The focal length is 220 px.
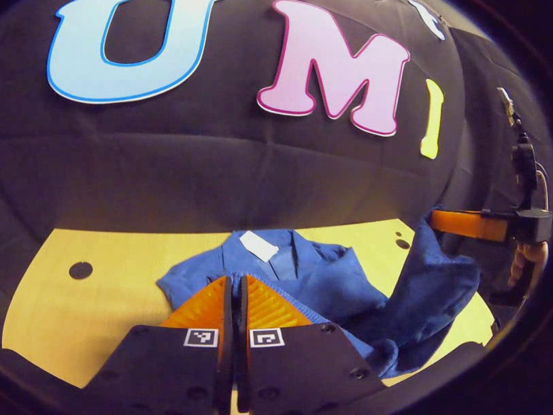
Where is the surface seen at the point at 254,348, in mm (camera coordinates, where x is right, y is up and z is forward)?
(-5, -58, 63)

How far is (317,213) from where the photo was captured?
2.005 feet

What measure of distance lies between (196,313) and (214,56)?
37.3 centimetres

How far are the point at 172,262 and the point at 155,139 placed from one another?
0.301m

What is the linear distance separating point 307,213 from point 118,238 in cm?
51.2

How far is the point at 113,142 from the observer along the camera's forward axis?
29.0cm

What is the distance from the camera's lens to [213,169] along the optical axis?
1.353ft

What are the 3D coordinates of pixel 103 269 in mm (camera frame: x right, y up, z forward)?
(-376, -165, 354)

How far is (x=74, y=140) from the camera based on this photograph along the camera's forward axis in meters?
0.247

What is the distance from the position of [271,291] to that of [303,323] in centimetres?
3.4

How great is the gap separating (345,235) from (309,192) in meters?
0.243

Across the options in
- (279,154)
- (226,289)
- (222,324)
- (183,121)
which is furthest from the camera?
(279,154)

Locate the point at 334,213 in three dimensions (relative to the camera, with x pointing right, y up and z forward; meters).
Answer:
(0.174, -0.020, 0.635)

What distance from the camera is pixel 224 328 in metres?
0.078

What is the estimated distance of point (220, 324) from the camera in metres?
0.081

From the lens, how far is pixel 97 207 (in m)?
0.364

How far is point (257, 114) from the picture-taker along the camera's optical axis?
0.362m

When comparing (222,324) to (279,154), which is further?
(279,154)

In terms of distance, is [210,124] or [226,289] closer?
[226,289]

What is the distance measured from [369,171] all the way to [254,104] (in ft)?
1.233

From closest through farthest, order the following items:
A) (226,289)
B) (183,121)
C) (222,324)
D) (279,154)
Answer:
1. (222,324)
2. (226,289)
3. (183,121)
4. (279,154)

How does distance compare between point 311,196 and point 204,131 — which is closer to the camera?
point 204,131

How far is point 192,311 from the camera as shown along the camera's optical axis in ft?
0.292
